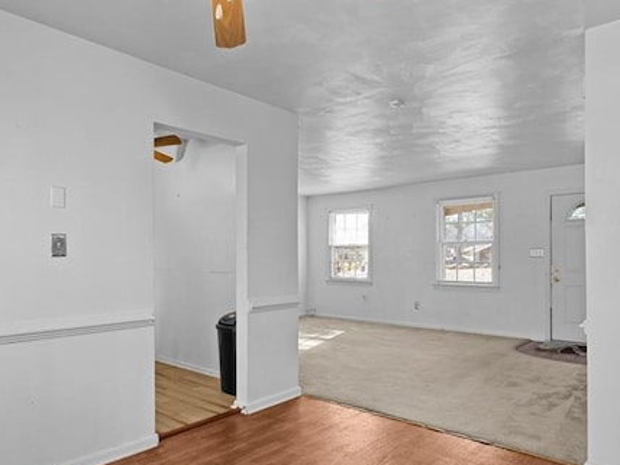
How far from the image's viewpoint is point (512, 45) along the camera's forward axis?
113 inches

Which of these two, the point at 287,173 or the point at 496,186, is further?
the point at 496,186

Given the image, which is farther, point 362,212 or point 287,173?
point 362,212

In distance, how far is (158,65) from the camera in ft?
10.2

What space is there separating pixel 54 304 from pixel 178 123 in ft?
4.71

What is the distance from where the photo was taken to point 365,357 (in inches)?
217

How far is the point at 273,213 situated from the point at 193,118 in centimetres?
101

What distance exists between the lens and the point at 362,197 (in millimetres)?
8570

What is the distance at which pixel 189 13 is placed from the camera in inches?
96.8

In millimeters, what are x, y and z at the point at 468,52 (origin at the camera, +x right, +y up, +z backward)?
(964, 1088, -2954)

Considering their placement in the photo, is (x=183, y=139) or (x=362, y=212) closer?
(x=183, y=139)

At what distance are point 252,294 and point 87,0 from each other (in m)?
2.22

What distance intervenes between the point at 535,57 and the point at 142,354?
311 centimetres

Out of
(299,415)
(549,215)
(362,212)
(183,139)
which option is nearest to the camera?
(299,415)

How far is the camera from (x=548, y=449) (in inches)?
115

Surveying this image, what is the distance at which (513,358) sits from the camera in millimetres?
5446

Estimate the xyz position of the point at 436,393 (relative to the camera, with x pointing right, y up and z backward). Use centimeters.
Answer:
(112, -143, -408)

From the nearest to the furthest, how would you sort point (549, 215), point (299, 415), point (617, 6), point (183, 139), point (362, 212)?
point (617, 6) → point (299, 415) → point (183, 139) → point (549, 215) → point (362, 212)

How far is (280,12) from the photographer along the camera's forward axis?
244 centimetres

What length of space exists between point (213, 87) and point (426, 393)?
10.2 feet

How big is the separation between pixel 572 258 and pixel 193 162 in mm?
5094

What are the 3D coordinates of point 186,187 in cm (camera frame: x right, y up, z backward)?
(-132, 47, -495)

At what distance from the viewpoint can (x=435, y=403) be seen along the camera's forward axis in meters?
3.81
